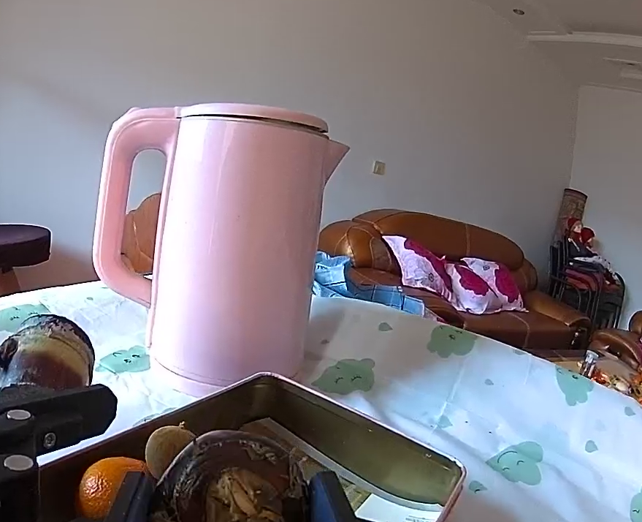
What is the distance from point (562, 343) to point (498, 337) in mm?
908

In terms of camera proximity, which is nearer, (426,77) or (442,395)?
(442,395)

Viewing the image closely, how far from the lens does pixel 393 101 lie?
2996mm

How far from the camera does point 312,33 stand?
8.584 feet

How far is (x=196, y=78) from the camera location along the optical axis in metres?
2.324

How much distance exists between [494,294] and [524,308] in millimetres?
470

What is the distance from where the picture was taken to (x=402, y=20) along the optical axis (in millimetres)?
2910

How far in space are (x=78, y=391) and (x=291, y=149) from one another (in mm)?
238

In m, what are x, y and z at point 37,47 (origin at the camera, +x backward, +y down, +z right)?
(-1.833, -1.228, -1.358)

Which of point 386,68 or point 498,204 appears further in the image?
point 498,204

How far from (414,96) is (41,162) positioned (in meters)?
2.446

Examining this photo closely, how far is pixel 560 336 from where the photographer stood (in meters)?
2.895

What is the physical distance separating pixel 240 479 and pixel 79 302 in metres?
0.389

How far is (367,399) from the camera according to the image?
37.8 centimetres

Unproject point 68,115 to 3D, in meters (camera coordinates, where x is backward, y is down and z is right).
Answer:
(-2.002, -0.833, -1.244)

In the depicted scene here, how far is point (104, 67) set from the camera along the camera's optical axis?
2.048 metres

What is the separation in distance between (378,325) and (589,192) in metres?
4.616

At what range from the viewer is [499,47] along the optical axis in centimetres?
342.1

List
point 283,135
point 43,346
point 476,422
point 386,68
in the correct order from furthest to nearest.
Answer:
point 386,68
point 476,422
point 283,135
point 43,346

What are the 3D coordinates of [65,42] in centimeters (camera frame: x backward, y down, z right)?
(-190.6, -125.5, -123.1)

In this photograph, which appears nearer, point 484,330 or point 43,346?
point 43,346

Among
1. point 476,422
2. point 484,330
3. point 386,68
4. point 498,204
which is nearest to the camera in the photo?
point 476,422

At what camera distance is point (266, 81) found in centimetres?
252.7
